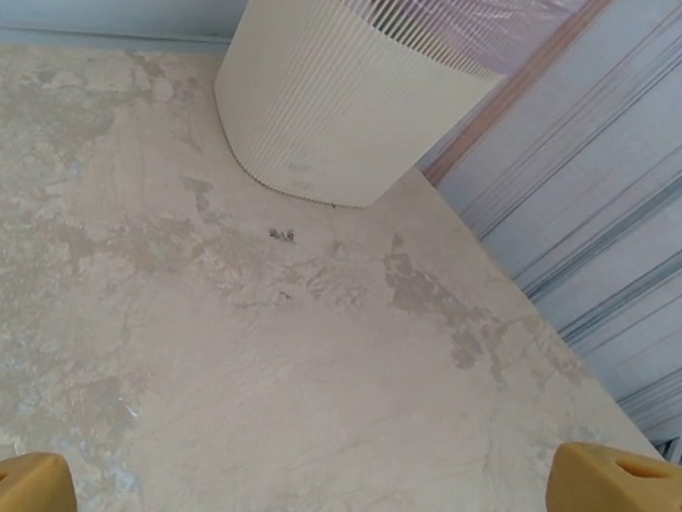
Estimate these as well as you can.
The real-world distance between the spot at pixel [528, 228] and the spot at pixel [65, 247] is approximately 61 cm.
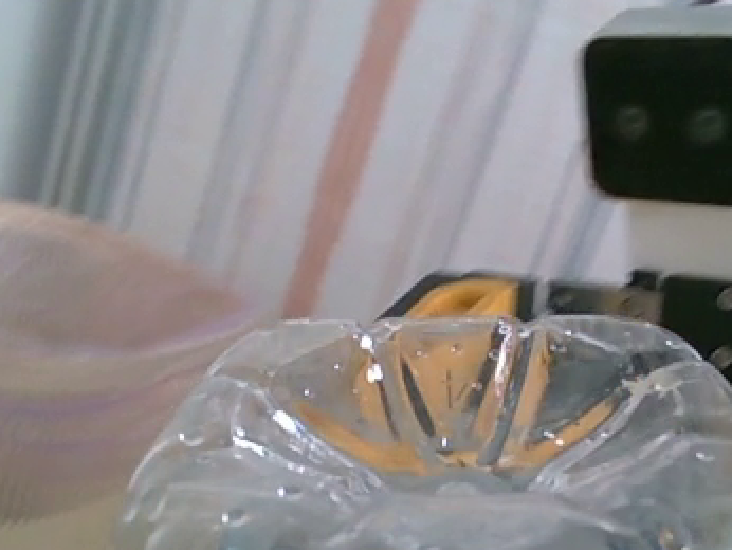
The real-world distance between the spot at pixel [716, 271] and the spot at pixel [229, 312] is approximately 43 cm.
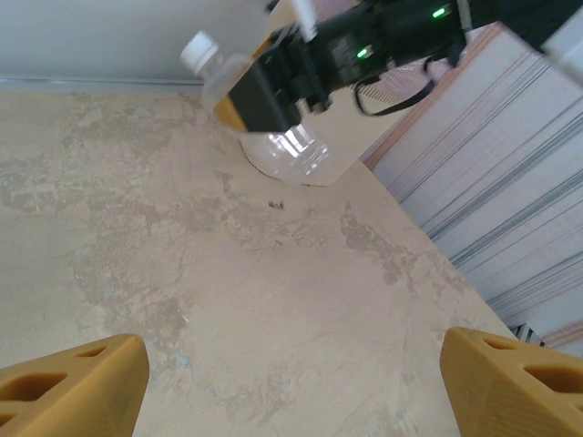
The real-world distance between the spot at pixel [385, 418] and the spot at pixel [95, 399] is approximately 44 cm.
